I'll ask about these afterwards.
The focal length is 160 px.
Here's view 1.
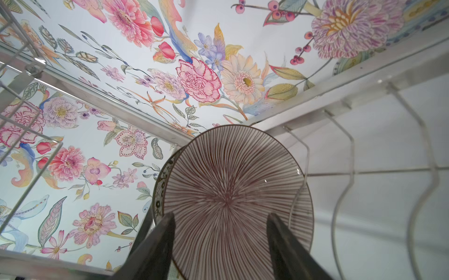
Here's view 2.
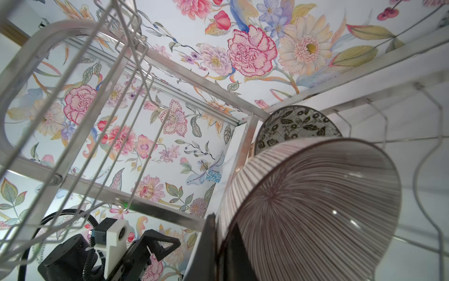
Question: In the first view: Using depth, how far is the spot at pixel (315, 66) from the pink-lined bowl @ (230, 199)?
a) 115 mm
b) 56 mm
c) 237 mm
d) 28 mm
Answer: c

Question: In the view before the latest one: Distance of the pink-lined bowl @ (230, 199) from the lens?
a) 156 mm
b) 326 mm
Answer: a

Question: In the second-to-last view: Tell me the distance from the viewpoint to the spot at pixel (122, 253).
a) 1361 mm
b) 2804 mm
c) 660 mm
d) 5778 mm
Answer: c

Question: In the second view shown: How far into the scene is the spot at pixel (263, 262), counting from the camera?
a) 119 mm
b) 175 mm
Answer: a

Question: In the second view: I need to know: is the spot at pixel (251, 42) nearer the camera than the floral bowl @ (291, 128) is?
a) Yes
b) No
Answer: b

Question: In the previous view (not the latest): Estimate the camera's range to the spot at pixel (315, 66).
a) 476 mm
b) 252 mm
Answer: b

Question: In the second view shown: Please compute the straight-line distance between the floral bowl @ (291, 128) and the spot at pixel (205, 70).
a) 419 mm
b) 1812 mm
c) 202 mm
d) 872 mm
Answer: a

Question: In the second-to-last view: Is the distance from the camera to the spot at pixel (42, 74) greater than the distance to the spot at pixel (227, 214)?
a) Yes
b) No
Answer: a

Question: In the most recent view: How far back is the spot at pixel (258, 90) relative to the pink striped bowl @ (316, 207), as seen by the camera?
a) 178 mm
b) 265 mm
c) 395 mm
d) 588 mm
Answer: c

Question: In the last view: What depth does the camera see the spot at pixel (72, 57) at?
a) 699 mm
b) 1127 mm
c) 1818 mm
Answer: a

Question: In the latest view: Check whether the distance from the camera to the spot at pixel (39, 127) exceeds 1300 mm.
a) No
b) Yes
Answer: a

